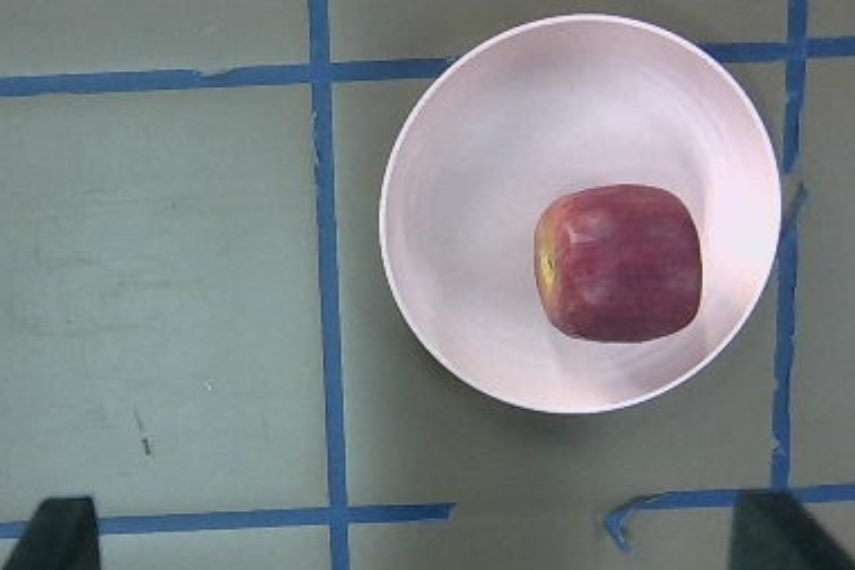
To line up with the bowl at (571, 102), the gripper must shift right.
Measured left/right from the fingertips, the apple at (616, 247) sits 10 cm right.
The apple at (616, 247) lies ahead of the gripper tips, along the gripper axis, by 31 cm.
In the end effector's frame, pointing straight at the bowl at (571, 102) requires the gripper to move up.
